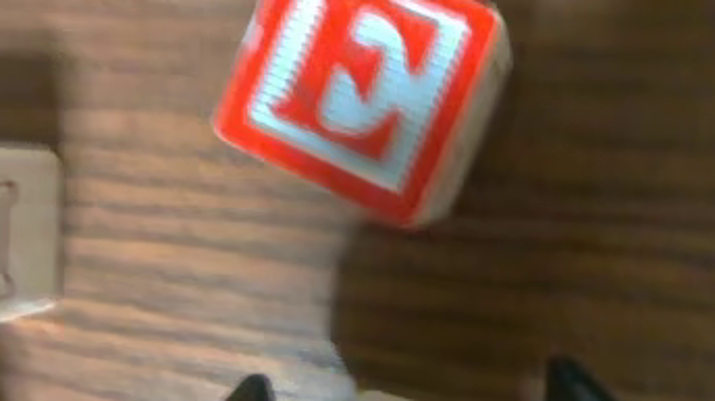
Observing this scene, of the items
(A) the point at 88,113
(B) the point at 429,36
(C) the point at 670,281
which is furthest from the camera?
(A) the point at 88,113

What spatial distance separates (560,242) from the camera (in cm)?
10.9

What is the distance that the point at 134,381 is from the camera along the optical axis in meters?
0.13

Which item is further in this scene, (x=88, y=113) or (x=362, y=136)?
(x=88, y=113)

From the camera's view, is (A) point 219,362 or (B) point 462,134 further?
(A) point 219,362

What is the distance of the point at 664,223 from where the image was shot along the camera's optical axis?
0.10 metres

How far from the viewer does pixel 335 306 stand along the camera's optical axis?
11.9 centimetres

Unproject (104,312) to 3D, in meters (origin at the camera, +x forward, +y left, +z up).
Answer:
(0.130, 0.047, -0.021)

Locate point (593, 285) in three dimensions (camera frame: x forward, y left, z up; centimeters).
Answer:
(10.7, -3.8, -1.4)

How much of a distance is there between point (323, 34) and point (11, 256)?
0.07 metres

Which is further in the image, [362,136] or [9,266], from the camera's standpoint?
[9,266]

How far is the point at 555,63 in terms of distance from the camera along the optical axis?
0.354ft

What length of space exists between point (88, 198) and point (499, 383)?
8.3cm

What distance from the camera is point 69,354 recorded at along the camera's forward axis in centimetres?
13.2

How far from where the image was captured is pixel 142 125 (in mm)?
127

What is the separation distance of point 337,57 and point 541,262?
49mm

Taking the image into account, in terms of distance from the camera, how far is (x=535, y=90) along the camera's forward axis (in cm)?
10.9

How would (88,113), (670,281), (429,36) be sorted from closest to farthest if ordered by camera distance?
1. (429,36)
2. (670,281)
3. (88,113)

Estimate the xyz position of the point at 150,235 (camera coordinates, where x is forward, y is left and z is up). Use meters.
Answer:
(0.127, 0.038, -0.006)

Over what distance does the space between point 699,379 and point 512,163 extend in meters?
0.04

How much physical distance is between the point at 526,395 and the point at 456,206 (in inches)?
1.31

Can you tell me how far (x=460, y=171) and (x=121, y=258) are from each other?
0.220ft

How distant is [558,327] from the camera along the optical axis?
109 mm
